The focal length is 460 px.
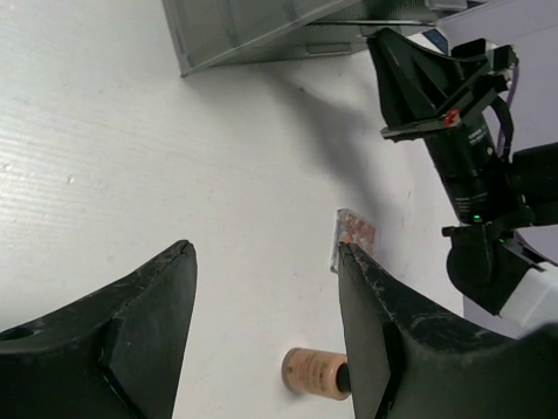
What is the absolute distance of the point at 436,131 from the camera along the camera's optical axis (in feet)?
1.27

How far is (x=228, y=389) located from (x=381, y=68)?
28.5 cm

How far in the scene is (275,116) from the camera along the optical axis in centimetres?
41.9

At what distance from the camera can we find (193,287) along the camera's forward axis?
14.6 cm

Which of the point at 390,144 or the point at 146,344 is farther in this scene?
the point at 390,144

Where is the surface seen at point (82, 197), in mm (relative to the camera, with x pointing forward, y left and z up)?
(282, 121, 8)

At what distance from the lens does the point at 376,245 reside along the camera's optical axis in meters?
0.52

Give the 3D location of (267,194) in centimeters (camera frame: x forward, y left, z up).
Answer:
(40.4, 1.0, 1.3)

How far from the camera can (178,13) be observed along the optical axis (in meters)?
0.33

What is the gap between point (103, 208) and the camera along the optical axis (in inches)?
11.49

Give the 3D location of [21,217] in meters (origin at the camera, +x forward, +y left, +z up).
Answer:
(0.256, 0.144, -0.004)

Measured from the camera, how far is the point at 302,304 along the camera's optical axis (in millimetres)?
425

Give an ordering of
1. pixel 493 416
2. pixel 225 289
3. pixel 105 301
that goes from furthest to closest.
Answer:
1. pixel 225 289
2. pixel 105 301
3. pixel 493 416

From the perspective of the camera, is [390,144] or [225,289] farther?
[390,144]

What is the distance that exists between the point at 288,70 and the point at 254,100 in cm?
6.2

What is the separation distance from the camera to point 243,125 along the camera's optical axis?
1.278 feet

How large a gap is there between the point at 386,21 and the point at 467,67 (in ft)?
0.29

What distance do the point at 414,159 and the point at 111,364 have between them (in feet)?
1.94

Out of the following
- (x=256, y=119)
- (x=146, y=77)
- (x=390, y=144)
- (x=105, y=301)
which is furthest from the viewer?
(x=390, y=144)

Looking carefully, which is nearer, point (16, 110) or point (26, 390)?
point (26, 390)

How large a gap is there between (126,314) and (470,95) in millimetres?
375

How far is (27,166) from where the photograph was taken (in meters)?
0.26

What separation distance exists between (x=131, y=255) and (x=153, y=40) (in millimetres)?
155
